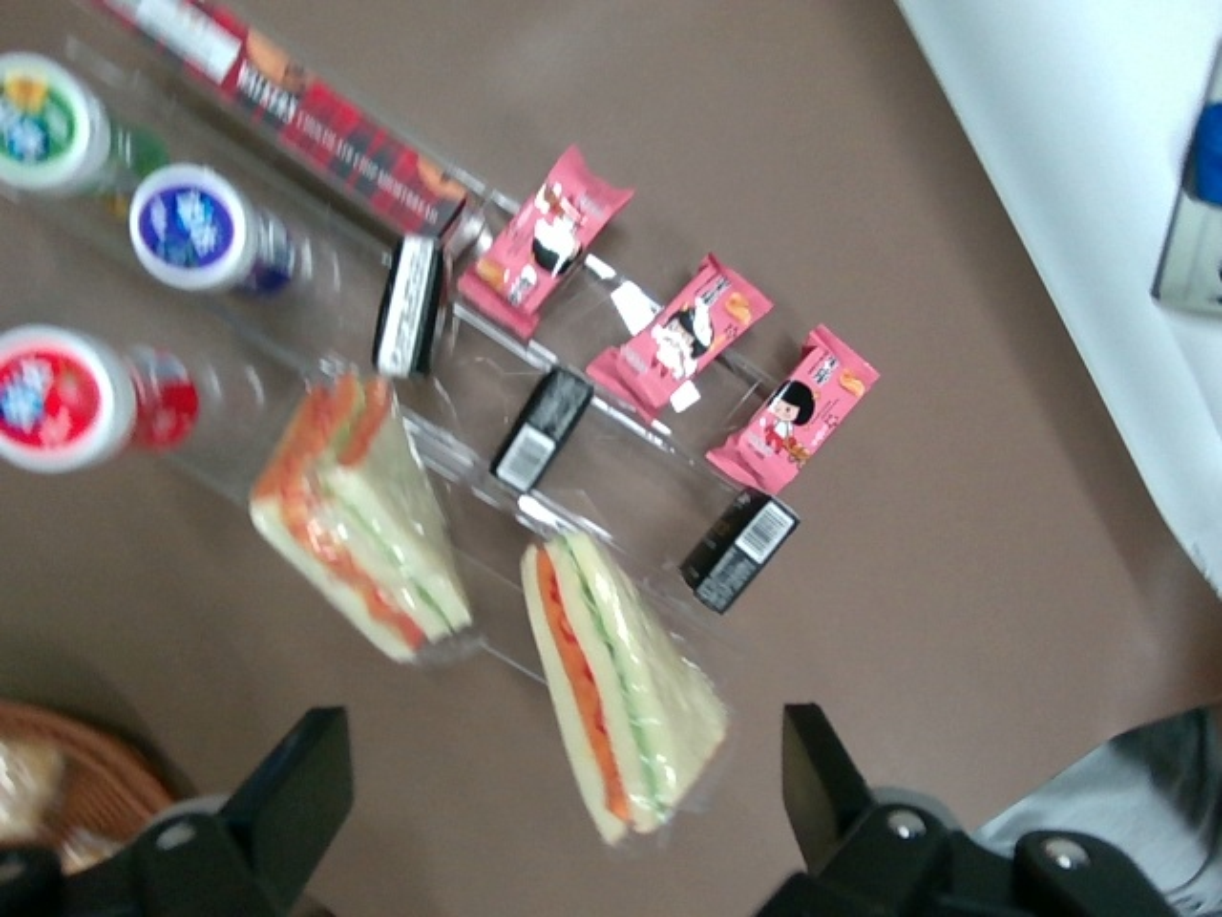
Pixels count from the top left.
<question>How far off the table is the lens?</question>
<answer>About 55.2cm</answer>
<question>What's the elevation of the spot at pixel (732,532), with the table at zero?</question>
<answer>About 13.4cm</answer>
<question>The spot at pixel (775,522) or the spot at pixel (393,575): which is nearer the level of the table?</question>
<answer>The spot at pixel (775,522)</answer>
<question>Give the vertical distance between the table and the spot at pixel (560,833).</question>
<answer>About 0.0cm</answer>
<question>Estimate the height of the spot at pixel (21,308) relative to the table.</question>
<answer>About 1.5cm</answer>
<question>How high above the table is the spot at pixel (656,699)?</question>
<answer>About 22.6cm</answer>
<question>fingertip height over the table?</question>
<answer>About 40.1cm</answer>
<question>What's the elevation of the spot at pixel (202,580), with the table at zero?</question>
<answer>About 0.0cm</answer>
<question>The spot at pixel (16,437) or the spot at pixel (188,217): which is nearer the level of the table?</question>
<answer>The spot at pixel (188,217)</answer>
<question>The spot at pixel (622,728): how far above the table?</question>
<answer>About 23.0cm</answer>
